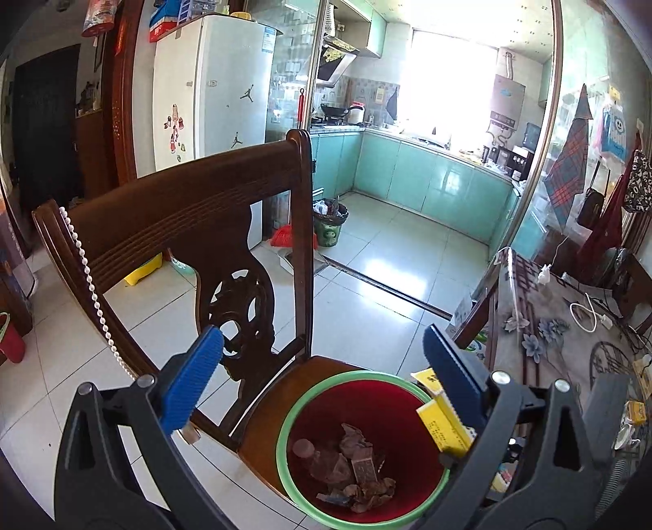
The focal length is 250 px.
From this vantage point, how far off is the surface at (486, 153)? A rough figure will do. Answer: 7 feet
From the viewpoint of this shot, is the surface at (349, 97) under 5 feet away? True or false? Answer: false
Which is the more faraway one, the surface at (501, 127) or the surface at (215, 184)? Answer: the surface at (501, 127)
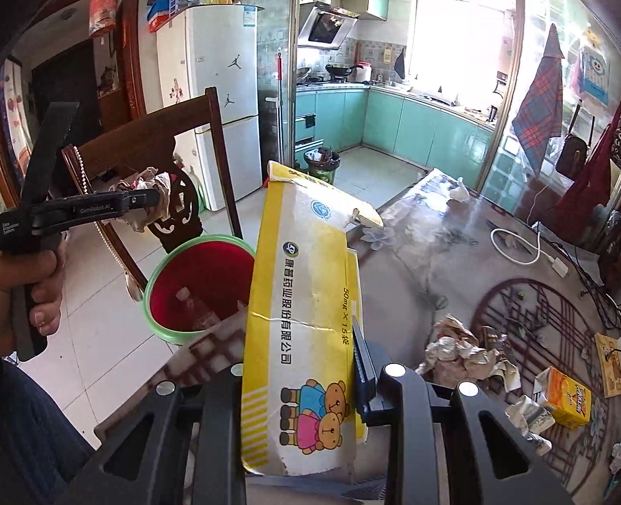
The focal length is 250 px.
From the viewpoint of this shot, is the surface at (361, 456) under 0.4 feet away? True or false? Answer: false
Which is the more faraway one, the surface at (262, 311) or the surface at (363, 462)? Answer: the surface at (363, 462)
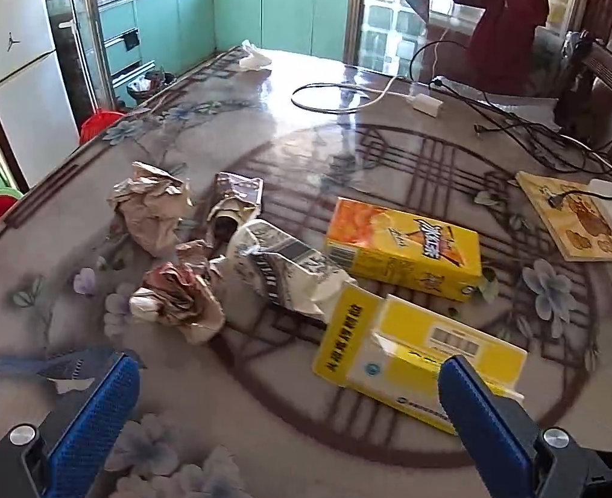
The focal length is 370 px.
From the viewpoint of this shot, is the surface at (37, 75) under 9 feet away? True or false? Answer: true
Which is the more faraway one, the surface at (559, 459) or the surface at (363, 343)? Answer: the surface at (363, 343)
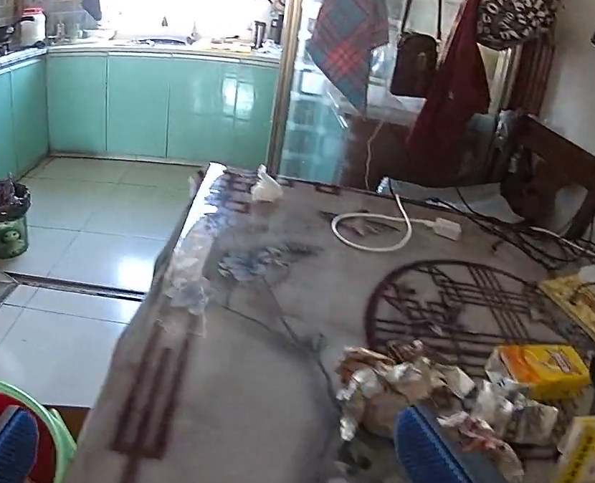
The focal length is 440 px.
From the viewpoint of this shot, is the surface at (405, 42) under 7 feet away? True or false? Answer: true
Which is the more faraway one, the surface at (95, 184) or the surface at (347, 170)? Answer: the surface at (95, 184)
